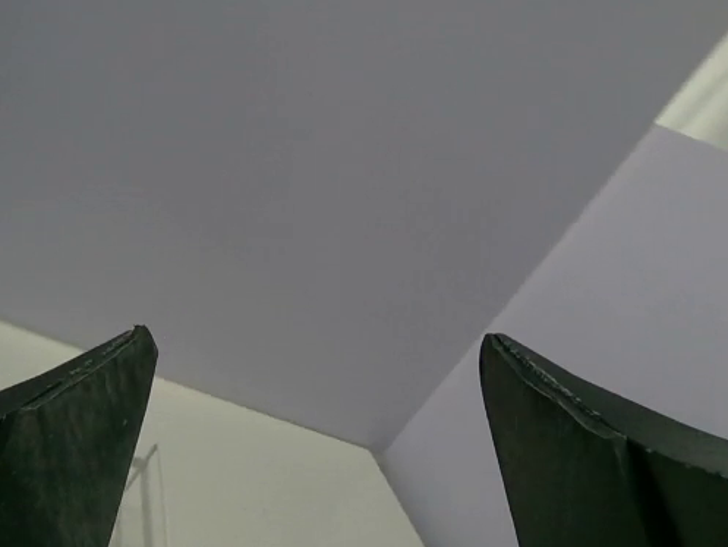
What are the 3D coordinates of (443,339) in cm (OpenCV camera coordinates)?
(15.7, 13.1, 115.3)

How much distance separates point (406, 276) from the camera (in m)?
1.035

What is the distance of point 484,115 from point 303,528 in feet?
2.291

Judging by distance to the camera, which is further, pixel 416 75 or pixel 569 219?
pixel 569 219

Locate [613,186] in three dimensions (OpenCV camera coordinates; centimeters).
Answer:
(48.2, -16.8, 113.0)

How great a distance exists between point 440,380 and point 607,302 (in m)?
0.366

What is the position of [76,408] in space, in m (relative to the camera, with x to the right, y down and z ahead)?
(-0.054, 0.025, 0.105)

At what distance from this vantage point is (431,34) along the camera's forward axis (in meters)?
0.821

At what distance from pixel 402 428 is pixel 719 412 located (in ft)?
1.962

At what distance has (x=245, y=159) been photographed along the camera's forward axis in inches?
31.80

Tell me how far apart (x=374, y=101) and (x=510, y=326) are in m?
0.554

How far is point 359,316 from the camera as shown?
103.5 centimetres

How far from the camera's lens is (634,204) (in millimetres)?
1078

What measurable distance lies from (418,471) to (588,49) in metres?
0.836

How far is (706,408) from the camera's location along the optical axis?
0.860 m

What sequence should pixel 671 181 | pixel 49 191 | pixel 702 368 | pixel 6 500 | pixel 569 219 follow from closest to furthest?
pixel 6 500 → pixel 49 191 → pixel 702 368 → pixel 671 181 → pixel 569 219

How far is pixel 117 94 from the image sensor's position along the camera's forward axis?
2.300ft

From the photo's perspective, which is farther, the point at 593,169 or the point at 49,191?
the point at 593,169

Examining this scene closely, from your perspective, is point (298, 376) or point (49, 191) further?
point (298, 376)

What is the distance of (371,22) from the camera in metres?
0.778

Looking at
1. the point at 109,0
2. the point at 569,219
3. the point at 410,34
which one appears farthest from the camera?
the point at 569,219

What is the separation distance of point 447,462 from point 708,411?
0.467 m

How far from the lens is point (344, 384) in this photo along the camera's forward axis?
1108mm
